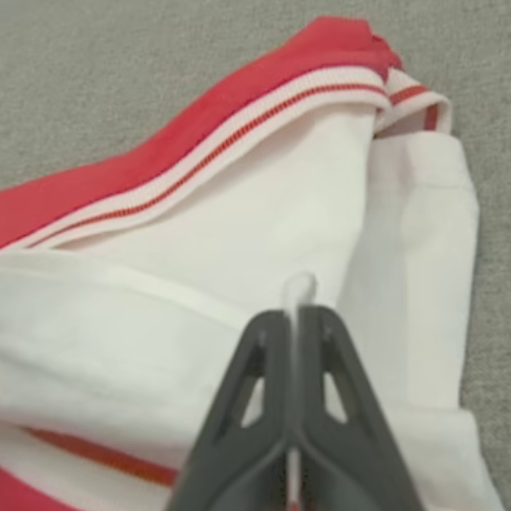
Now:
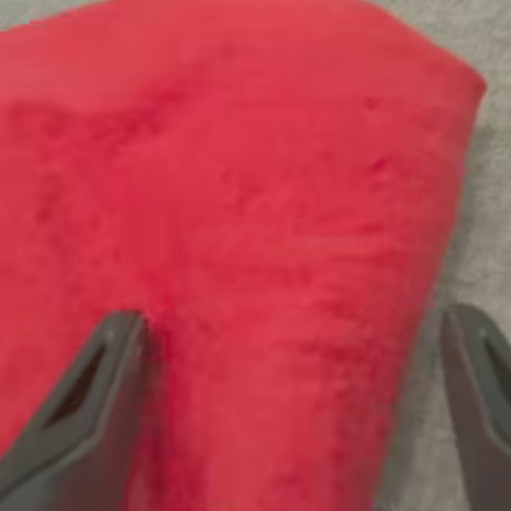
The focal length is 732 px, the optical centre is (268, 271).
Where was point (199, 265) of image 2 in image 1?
out of view
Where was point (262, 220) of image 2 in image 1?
out of view
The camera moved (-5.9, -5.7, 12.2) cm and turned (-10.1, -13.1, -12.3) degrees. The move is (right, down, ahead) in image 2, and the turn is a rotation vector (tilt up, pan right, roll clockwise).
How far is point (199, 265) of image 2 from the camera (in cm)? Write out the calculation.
Same point in image 1: out of view, so can't triangulate
Estimated depth ≈ 11.2 cm
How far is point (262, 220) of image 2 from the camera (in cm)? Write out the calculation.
Same point in image 1: out of view, so can't triangulate
Estimated depth ≈ 11.1 cm
